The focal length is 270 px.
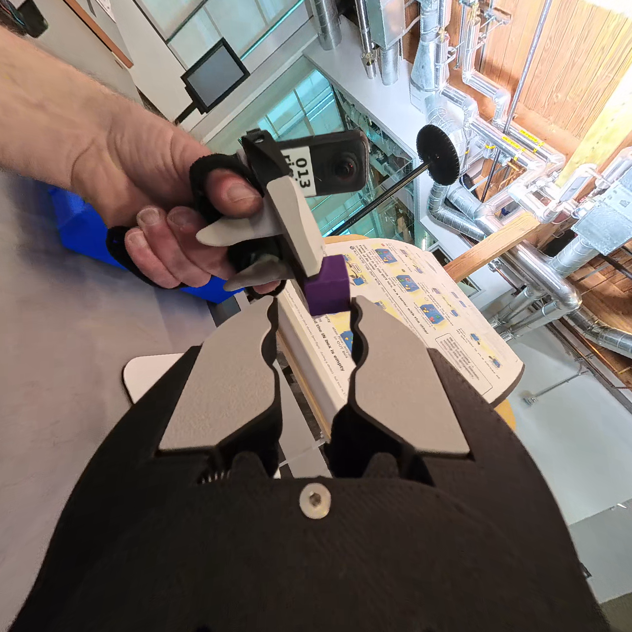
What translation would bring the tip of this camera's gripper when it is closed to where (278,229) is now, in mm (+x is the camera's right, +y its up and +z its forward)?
(-18, 34, -13)

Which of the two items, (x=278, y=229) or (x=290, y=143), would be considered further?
(x=290, y=143)

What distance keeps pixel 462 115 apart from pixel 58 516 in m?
3.88

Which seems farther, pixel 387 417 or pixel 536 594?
pixel 387 417

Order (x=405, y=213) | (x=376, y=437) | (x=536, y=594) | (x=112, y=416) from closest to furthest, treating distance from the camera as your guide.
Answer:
1. (x=536, y=594)
2. (x=376, y=437)
3. (x=112, y=416)
4. (x=405, y=213)

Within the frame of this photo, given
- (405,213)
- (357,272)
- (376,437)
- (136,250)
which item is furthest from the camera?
(405,213)

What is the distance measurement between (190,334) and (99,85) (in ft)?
1.02

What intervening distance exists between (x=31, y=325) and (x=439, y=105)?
12.415 feet

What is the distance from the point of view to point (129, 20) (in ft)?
10.91

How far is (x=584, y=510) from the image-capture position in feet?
10.71

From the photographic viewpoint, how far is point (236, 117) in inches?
176.89

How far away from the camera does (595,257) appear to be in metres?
2.97

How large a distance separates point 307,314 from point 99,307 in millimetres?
236

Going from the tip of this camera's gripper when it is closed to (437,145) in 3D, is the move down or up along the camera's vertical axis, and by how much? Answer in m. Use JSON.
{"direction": "up", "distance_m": 1.064}

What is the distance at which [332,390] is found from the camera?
23.6cm

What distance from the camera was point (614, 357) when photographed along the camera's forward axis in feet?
9.61

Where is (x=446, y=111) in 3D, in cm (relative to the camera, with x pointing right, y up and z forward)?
(139.1, 218.1, 282.6)

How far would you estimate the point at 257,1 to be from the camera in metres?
3.77

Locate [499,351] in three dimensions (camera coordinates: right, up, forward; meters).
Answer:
(0.291, -0.056, 0.420)

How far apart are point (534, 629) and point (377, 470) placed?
2.8 centimetres

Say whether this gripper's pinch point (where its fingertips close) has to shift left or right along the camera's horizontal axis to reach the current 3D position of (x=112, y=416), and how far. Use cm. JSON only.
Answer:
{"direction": "left", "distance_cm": 18.5}

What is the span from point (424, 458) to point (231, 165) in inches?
6.04

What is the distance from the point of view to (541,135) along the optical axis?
8.920 ft

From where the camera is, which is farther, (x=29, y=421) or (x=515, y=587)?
(x=29, y=421)

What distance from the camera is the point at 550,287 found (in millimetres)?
2516

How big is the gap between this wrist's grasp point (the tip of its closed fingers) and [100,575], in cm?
11.9

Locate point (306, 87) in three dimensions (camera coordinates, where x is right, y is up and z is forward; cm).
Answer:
(-17.2, 404.1, 469.4)
